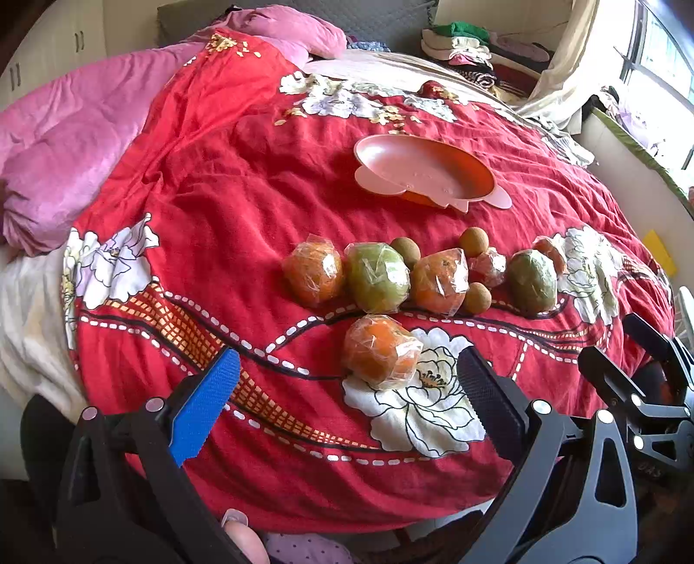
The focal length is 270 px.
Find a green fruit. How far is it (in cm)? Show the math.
Pixel: (379, 275)
Edges: (348, 279), (408, 275)
Span in pixels = √((408 − 348)² + (279 − 275)²) = 60 px
Real span ≈ 3.7 cm
Distance from the camera = focal length × real span / span in pixels = 270 × 3.7 / 60 = 16.6 cm
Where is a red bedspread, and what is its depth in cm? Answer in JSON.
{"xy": [230, 173], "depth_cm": 24.2}
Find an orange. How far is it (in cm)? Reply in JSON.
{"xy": [381, 351], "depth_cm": 12.9}
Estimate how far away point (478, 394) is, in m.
0.085
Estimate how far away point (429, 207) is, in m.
0.228
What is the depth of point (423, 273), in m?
0.165
